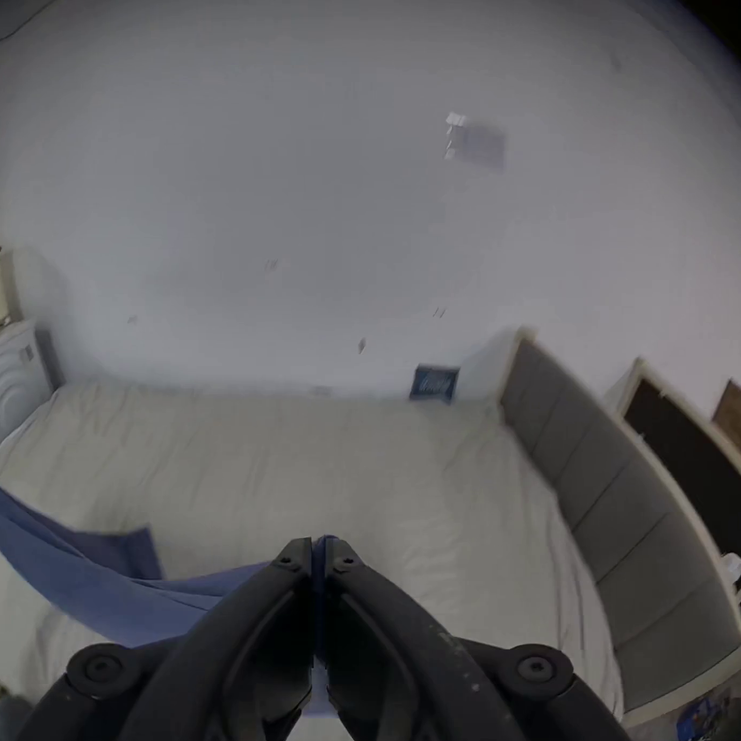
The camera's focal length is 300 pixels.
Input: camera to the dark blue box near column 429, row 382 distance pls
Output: Approx. 1.169 metres
